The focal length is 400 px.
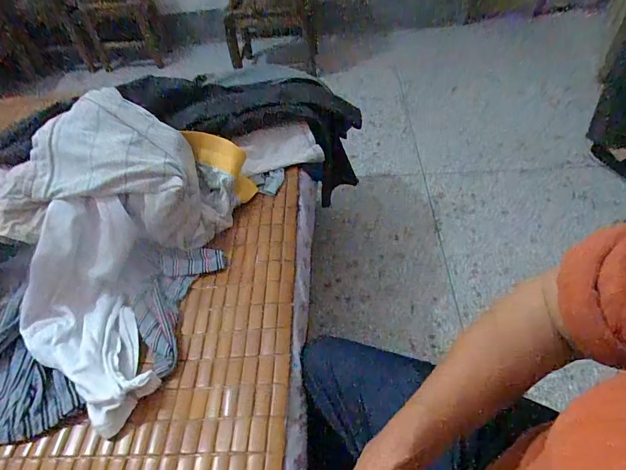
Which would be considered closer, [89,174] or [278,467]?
[278,467]

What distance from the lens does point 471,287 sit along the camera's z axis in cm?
107.9

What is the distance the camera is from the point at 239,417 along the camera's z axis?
0.509 meters

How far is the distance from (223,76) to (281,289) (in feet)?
1.778

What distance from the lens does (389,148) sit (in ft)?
4.517

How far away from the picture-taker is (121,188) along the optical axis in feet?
2.105

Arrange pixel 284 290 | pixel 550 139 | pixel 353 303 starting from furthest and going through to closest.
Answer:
pixel 550 139 → pixel 353 303 → pixel 284 290

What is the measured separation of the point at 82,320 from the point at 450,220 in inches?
37.45

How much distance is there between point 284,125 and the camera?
2.707 ft

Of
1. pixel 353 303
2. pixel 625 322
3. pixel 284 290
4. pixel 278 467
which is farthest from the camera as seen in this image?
pixel 353 303

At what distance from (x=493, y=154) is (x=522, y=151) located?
8.2 cm

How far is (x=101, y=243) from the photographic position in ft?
2.107

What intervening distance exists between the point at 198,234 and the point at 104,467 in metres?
0.354

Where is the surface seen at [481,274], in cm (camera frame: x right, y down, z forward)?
(46.3, 10.8, 110.6)

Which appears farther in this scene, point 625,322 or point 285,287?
point 285,287

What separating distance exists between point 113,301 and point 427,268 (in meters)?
0.833

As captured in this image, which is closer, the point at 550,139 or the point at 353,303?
the point at 353,303

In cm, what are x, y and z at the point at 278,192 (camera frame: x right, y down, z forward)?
(-6.7, -8.3, 77.7)

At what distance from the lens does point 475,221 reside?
3.863ft

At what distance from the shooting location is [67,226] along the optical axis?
0.625 m

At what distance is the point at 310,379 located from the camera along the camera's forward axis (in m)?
0.543

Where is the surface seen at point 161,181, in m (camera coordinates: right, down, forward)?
(-0.243, -0.085, 0.648)

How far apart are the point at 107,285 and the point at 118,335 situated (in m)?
0.097
